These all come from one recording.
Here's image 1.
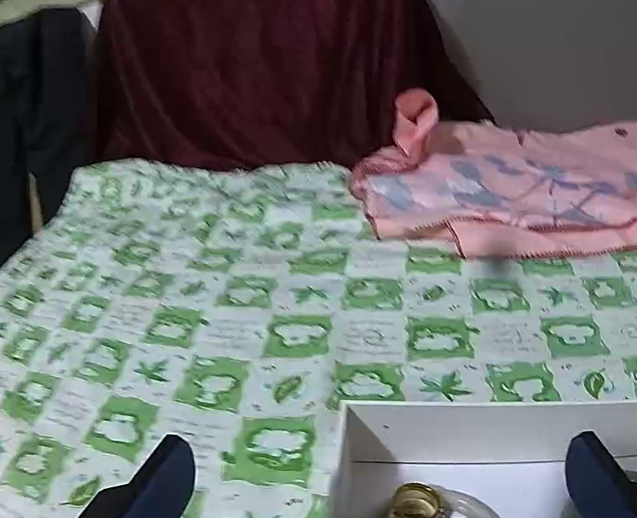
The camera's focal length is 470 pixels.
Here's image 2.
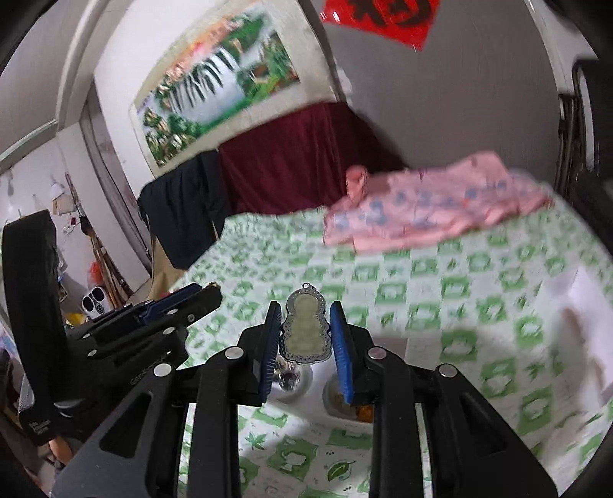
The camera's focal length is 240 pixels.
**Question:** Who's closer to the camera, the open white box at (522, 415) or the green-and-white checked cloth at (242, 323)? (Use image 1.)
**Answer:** the open white box

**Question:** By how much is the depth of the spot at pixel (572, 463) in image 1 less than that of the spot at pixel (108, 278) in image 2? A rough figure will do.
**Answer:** 1.81 m

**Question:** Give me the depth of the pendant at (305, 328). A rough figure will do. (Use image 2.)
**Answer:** 0.12 m

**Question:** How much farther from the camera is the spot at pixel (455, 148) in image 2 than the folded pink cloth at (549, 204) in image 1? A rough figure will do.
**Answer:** 0.14 m

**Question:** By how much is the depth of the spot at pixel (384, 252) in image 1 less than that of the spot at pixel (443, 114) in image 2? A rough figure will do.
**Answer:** 0.14 m

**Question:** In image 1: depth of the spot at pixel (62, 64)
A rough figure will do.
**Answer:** 0.68 m

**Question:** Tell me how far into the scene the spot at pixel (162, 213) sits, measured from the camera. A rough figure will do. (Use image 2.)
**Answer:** 0.94 m

